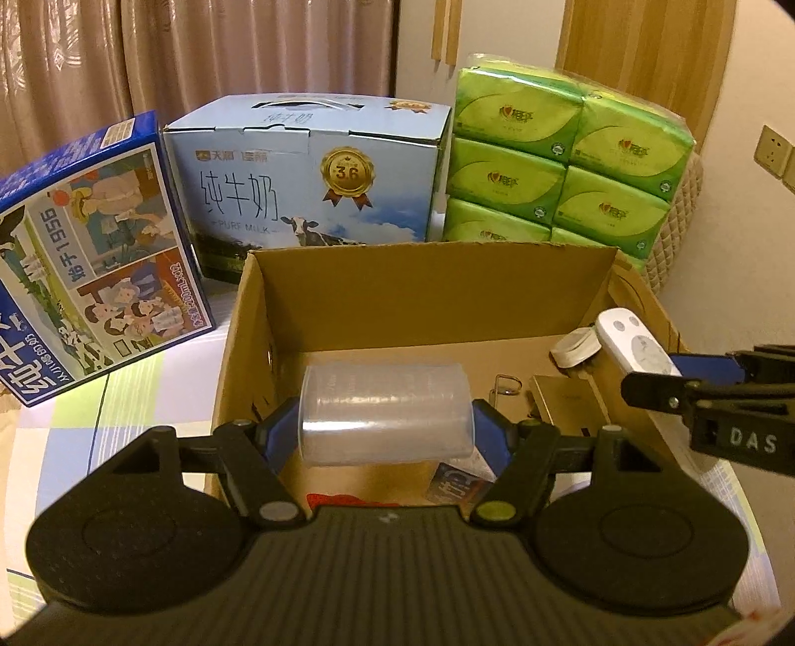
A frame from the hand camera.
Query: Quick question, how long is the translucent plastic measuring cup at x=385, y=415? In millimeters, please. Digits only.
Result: 67
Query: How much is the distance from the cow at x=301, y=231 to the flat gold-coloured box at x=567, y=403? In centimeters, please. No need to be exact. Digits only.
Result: 29
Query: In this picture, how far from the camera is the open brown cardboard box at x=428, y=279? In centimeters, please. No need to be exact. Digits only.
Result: 30
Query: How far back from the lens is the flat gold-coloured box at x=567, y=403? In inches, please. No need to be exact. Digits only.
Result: 12
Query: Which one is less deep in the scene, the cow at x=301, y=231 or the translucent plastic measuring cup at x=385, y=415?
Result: translucent plastic measuring cup
